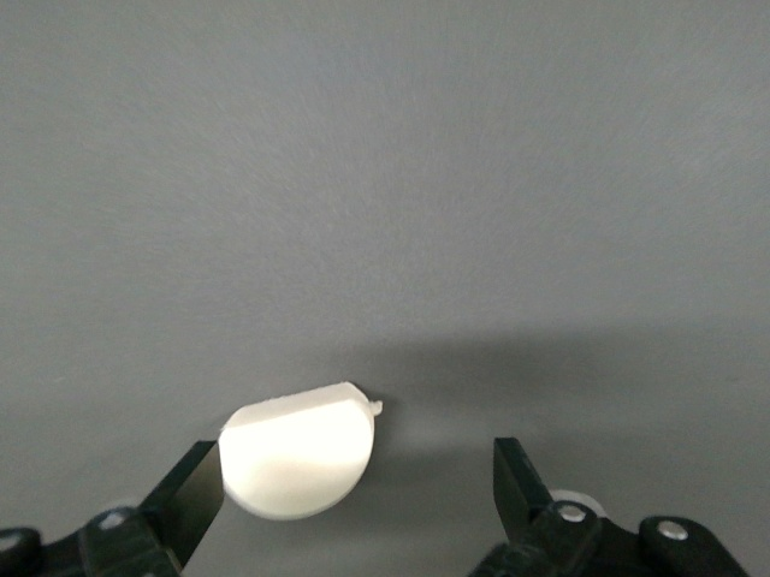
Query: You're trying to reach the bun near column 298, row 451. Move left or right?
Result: left
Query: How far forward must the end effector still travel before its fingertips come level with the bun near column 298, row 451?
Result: roughly 20 mm
